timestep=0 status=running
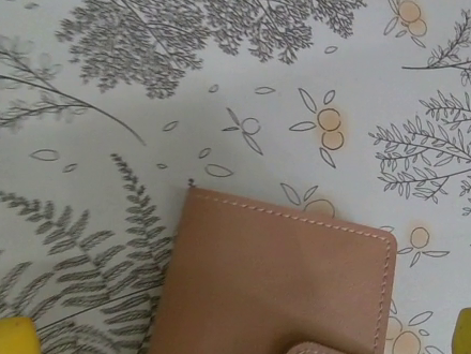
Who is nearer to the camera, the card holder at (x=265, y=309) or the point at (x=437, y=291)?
card holder at (x=265, y=309)
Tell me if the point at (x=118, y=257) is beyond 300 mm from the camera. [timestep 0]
No
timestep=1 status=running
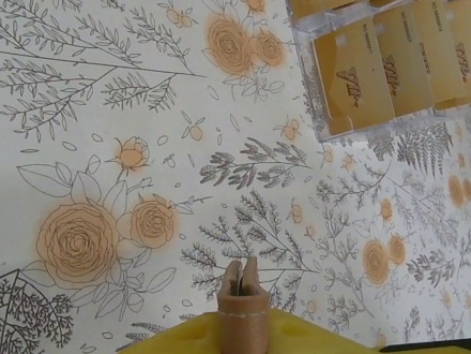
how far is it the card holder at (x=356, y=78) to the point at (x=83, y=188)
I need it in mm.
234
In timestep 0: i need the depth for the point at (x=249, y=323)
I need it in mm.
129
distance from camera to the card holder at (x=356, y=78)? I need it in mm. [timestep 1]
338
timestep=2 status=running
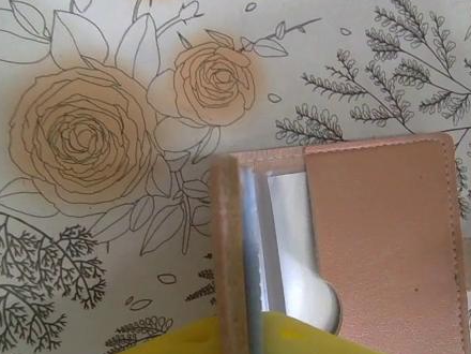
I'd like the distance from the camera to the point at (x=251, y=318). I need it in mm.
77
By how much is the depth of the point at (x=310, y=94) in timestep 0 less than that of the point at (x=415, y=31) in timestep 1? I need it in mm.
168
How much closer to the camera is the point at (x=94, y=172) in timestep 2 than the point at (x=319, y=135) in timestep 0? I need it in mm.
45
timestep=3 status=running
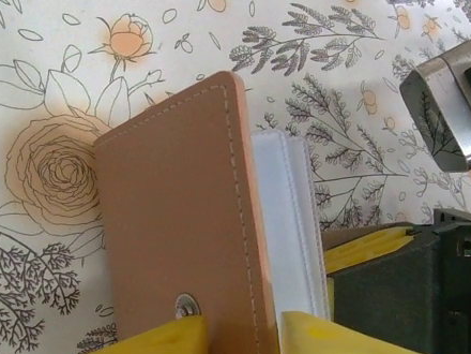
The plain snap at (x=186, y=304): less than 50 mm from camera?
No
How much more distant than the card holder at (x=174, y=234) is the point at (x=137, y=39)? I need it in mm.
54
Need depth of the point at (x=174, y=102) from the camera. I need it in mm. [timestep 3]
105
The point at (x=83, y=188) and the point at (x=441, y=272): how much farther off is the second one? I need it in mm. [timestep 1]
235
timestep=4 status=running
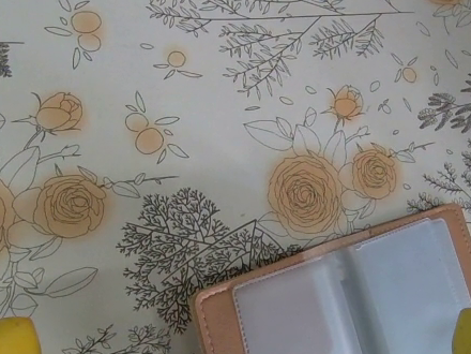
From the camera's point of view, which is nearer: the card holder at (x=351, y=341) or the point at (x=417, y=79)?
card holder at (x=351, y=341)
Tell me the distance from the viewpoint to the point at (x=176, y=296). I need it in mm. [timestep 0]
131
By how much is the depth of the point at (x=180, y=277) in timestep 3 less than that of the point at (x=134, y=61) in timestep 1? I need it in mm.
135
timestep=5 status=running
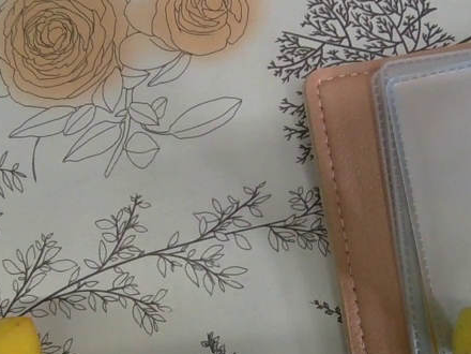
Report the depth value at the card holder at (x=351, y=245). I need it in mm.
101
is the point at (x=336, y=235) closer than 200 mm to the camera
Yes
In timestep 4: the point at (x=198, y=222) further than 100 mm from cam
Yes
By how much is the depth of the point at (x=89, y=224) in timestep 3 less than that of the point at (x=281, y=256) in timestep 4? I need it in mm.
49
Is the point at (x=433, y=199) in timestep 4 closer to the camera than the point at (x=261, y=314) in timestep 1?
No
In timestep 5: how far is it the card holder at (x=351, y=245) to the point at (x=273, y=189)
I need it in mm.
24
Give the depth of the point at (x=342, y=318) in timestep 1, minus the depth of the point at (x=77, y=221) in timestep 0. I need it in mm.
178
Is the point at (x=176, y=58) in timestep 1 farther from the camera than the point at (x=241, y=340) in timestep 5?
Yes
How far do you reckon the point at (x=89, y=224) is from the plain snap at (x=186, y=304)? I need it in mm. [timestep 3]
55
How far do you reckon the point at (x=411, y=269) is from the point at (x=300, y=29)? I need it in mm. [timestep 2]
90
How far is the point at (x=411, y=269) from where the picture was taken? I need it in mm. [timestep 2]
141
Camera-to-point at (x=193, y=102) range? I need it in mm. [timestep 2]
127
